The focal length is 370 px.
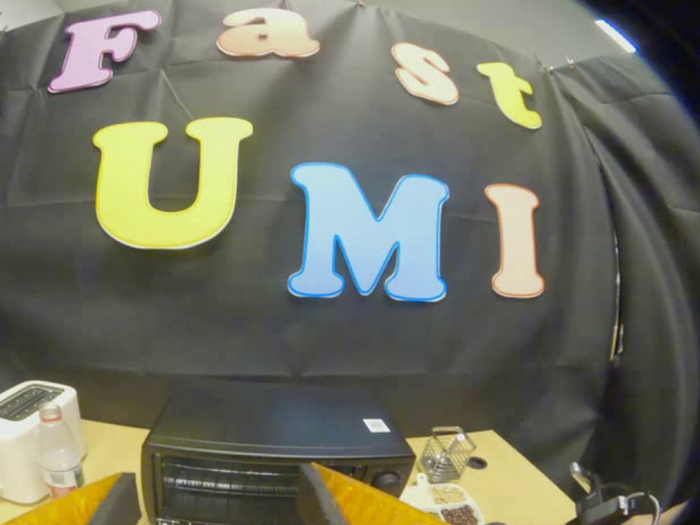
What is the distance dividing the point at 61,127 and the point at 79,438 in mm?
836

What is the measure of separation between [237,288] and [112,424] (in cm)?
49.1

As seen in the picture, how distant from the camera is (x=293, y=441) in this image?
41.3 cm

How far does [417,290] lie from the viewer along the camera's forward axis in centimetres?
82.7

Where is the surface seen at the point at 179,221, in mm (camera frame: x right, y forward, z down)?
(-344, 684, -105)

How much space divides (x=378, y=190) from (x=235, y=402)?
0.59 m

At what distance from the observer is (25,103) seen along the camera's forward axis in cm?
58.5

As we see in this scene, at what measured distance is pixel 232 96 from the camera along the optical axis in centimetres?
74.7

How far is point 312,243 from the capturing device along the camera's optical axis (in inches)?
30.16

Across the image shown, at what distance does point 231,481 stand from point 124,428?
390 mm

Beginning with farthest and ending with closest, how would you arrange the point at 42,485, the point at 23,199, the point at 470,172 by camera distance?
the point at 470,172, the point at 23,199, the point at 42,485

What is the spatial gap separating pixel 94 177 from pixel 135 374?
53.3 cm

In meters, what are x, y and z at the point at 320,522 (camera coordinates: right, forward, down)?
(0.000, 0.096, 0.100)

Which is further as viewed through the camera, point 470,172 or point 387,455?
point 470,172

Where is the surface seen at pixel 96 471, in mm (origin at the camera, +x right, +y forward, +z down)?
(-433, 431, 441)

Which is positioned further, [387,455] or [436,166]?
[436,166]

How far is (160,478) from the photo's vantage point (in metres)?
0.34

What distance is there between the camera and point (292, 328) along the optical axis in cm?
75.4

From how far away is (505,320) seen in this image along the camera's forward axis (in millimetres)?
878

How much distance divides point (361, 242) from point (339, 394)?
364 mm

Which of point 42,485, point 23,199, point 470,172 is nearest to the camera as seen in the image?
point 42,485

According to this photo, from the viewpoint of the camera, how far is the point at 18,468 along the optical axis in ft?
0.90

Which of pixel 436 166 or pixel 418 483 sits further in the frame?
pixel 436 166
